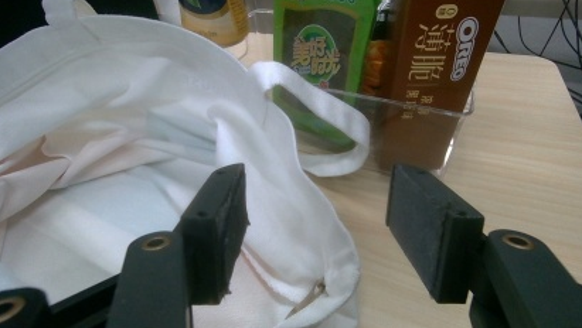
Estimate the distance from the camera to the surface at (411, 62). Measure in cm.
Approximately 20.3cm.
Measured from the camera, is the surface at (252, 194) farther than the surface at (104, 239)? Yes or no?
No.
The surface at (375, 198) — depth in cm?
Approximately 26.0cm.
